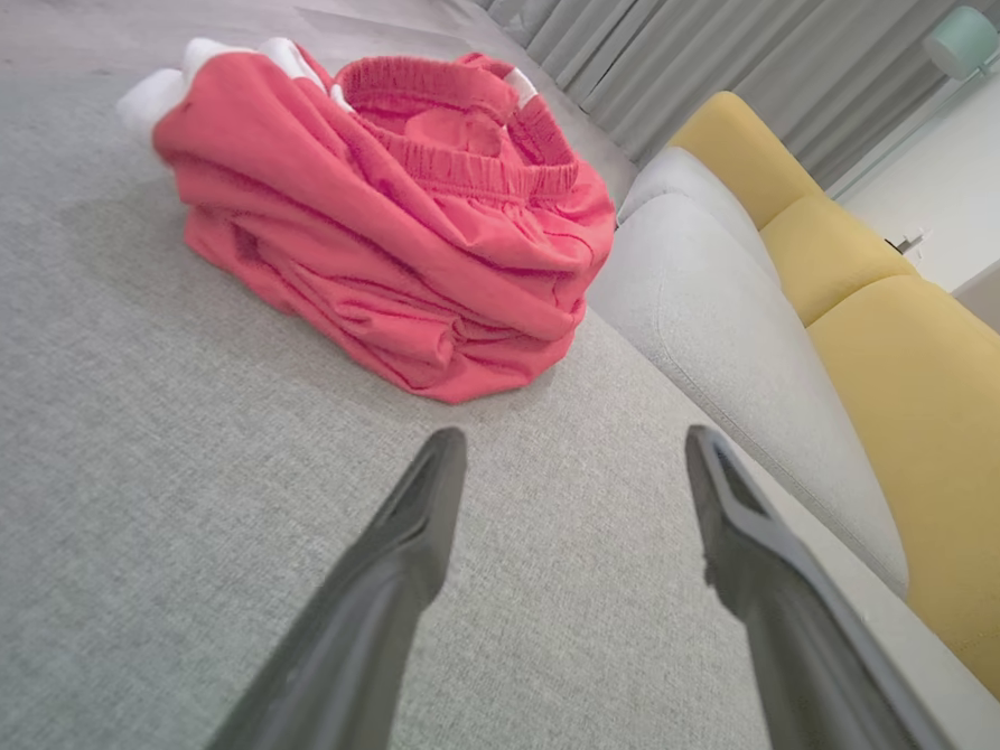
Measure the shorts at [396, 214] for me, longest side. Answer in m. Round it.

0.19 m.

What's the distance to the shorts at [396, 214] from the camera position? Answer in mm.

198 mm.

